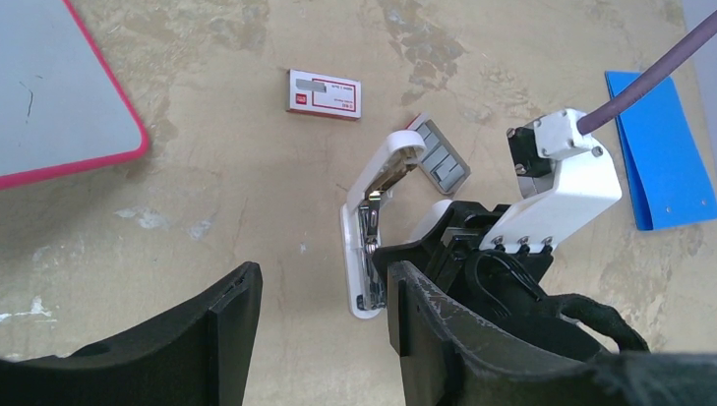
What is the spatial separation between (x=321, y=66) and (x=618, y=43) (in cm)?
47.7

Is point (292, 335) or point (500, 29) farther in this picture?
point (500, 29)

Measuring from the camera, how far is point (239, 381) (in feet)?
0.381

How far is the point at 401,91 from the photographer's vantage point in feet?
1.436

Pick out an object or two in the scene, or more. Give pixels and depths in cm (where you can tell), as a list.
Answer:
- stapler [364, 255]
- red-and-white box [324, 93]: 38.2 cm

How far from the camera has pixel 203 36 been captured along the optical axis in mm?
358

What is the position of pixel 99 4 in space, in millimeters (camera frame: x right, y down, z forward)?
(-205, -157, 326)

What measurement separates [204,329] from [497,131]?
45.7cm

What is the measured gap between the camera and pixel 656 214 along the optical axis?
56.0 cm

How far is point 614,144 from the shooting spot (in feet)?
1.885

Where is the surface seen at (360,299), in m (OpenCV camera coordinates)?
(0.002, 0.085, 0.374)

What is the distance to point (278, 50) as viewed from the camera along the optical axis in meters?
0.386

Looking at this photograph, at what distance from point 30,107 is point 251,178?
16.1 centimetres

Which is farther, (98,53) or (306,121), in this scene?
(306,121)

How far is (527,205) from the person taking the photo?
0.206m

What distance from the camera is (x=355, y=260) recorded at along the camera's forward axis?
37.4 centimetres

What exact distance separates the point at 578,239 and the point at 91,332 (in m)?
0.513

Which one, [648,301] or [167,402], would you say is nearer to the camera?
[167,402]
